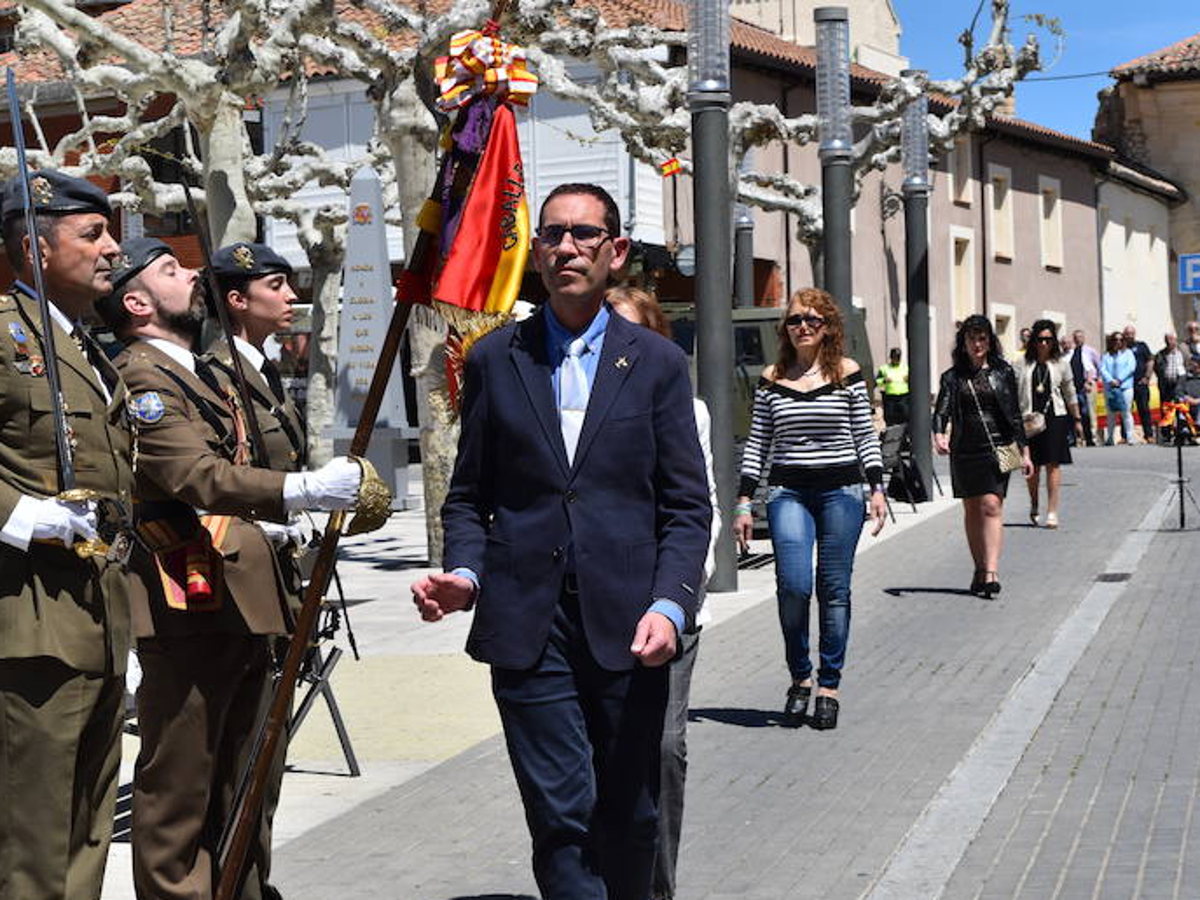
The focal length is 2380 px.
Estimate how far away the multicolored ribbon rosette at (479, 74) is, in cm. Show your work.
Endpoints: (434, 79), (538, 79)
Physical span ≈ 23.9 cm
Apparent span = 538 - 434 = 104 px
Depth = focal length × physical span / apparent span = 2380 × 23.9 / 104 = 546.9 cm
